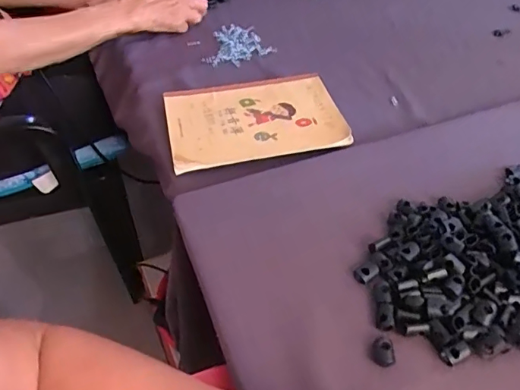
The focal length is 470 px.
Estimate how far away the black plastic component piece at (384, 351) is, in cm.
36.1
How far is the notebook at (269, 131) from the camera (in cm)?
57.9
